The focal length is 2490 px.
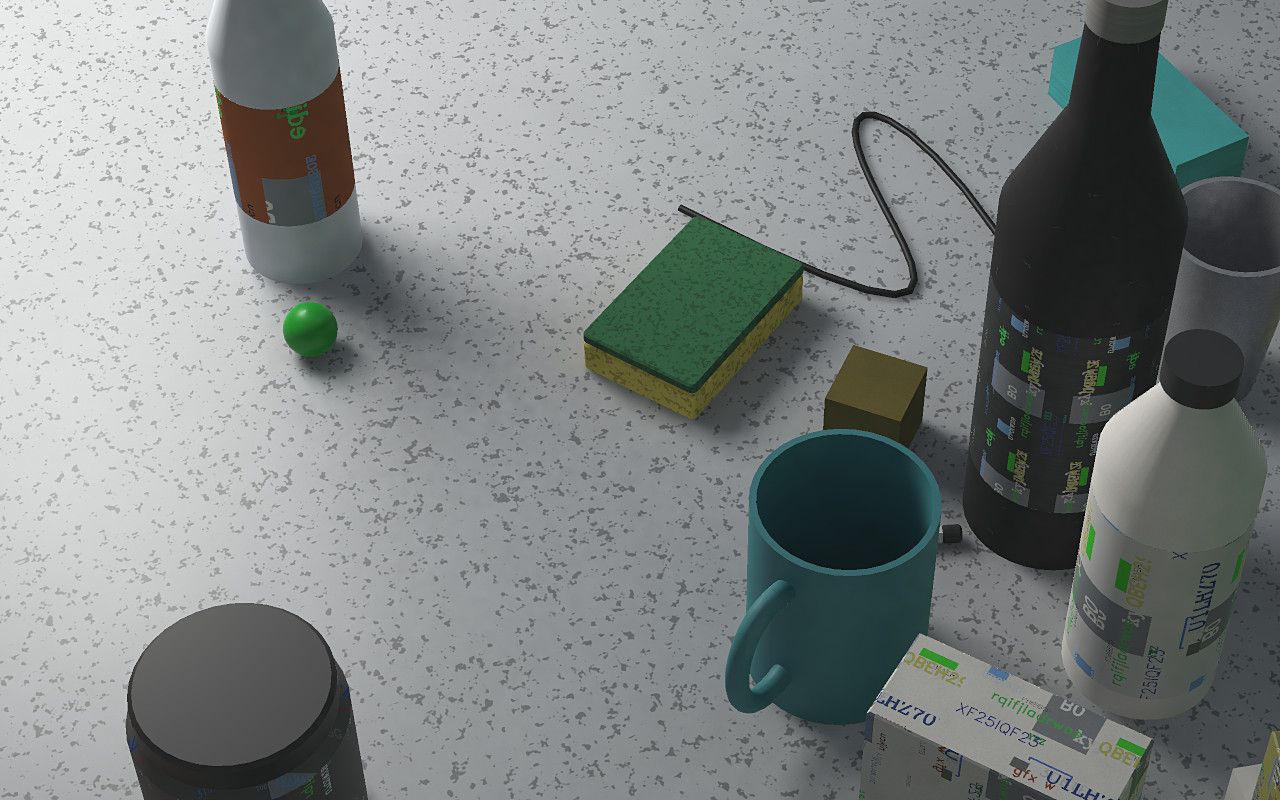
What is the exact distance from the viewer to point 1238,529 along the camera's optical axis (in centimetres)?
98.1

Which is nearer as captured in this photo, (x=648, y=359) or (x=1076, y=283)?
(x=1076, y=283)

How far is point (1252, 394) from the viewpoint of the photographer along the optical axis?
46.85 inches

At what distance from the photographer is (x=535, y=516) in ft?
3.760

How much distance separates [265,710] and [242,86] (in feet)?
1.105

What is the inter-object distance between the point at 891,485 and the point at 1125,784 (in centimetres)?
24.2

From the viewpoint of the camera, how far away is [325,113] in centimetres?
118.3

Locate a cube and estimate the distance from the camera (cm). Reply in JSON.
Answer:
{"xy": [877, 396], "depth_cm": 114.3}

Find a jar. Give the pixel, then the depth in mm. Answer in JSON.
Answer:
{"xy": [242, 711], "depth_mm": 953}

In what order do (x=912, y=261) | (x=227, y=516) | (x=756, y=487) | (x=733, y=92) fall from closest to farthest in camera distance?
(x=756, y=487) < (x=227, y=516) < (x=912, y=261) < (x=733, y=92)

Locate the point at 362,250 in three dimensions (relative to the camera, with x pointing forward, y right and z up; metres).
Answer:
(1.266, -0.141, 0.076)

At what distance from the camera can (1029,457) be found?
107.0 centimetres

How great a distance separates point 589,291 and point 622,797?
11.78 inches

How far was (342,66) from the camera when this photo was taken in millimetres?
1364

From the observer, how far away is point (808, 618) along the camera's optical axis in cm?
101.5

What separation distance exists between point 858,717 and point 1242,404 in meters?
0.265

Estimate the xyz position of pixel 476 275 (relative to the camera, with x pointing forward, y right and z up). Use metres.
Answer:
(1.253, -0.082, 0.063)

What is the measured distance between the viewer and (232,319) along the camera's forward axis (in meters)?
1.235

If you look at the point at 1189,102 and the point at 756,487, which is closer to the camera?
the point at 756,487
